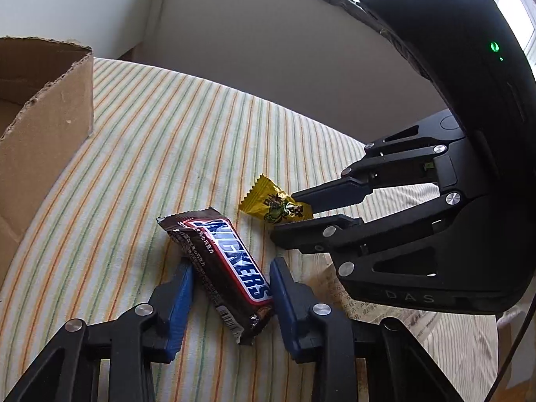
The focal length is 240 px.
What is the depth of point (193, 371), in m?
0.09
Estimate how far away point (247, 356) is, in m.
0.10
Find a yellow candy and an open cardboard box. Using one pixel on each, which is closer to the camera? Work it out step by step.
Yellow candy: pixel (269, 204), depth ≈ 15.4 cm
Open cardboard box: pixel (41, 129), depth ≈ 8.2 cm
Compare the depths: 8.2 < 15.4
Closer: open cardboard box
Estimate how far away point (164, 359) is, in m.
0.07
